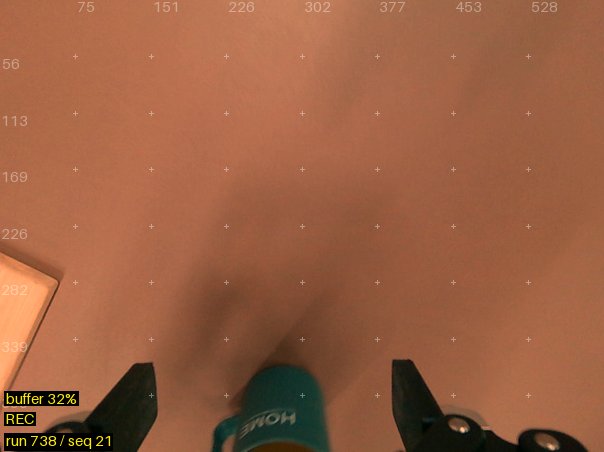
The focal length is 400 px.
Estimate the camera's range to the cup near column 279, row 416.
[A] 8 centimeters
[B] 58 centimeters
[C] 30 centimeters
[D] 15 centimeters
C
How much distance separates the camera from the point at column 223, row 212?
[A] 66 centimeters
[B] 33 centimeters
B
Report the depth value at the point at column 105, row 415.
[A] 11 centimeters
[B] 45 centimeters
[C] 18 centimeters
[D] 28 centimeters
A
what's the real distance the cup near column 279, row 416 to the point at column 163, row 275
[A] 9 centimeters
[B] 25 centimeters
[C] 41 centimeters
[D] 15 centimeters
D
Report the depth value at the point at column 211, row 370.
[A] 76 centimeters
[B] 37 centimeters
B
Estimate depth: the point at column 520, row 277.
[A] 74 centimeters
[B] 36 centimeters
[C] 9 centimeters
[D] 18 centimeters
B
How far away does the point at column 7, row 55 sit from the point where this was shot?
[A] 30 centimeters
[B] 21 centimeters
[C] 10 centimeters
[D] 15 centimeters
A
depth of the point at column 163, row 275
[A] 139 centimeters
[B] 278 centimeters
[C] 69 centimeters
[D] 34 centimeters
D
